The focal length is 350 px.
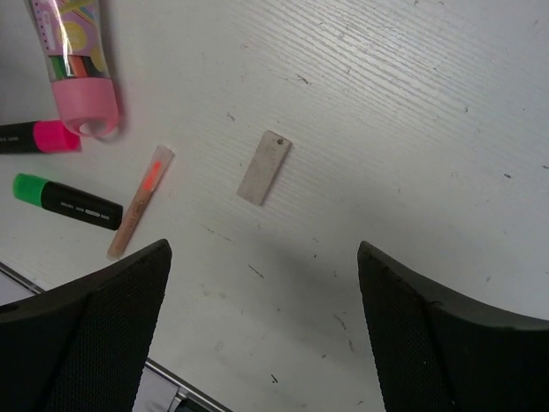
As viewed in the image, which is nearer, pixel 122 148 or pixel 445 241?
pixel 445 241

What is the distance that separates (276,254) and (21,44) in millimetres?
285

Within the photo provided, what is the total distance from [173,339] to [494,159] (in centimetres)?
30.6

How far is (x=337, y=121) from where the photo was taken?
9.72 inches

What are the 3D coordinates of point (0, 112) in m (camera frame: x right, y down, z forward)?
(-0.255, -0.087, 0.322)

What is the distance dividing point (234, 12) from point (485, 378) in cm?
26.2

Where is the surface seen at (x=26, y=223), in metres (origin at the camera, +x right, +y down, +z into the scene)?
(-0.248, 0.017, 0.343)

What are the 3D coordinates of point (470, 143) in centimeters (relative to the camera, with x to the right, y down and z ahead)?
(13.0, -4.1, 22.8)

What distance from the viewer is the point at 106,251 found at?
12.81 inches

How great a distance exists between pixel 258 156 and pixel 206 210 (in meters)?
0.068

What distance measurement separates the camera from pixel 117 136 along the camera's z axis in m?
0.296

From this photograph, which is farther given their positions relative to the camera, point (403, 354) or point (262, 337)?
point (262, 337)

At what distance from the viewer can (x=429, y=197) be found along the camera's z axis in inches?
9.51

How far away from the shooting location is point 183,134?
0.279 meters

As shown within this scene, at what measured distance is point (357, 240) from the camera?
0.261 meters

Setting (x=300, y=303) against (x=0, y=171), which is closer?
(x=300, y=303)

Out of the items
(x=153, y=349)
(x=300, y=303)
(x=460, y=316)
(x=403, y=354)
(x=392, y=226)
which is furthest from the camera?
(x=153, y=349)

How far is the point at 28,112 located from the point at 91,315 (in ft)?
1.013

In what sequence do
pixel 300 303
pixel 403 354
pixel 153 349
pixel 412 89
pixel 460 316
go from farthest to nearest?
pixel 153 349, pixel 300 303, pixel 412 89, pixel 403 354, pixel 460 316

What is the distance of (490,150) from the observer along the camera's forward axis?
22.6cm

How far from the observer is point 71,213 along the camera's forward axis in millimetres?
309

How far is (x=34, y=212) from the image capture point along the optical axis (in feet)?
1.106

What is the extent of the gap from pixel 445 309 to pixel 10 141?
36.8 centimetres
